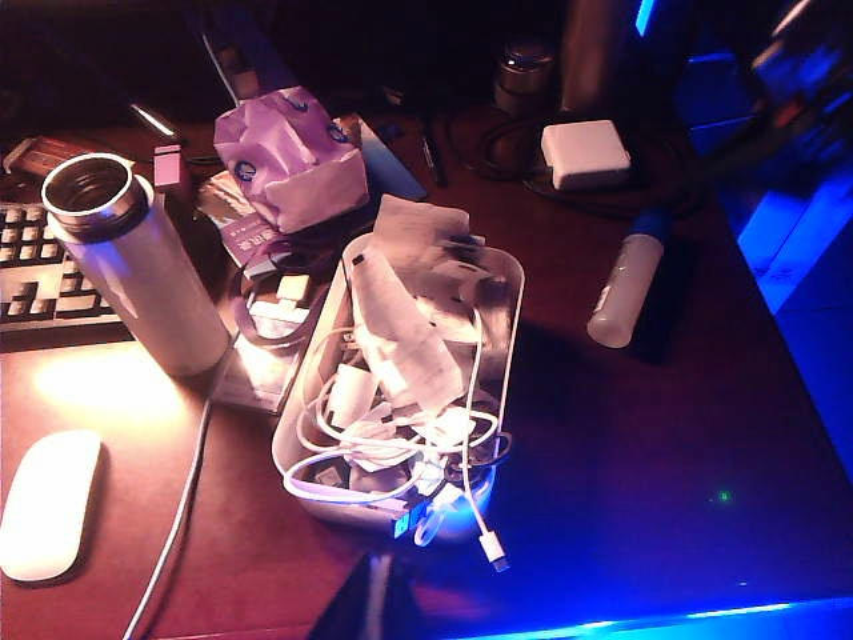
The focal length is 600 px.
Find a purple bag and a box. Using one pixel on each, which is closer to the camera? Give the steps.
Purple bag: at (288, 154), depth ≈ 55.3 cm
Box: at (515, 287), depth ≈ 48.8 cm
Comparison: 48.8 < 55.3
Answer: box
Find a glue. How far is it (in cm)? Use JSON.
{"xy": [624, 287], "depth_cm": 54.1}
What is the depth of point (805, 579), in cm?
43.6
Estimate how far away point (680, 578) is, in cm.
43.8
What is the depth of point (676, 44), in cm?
95.5
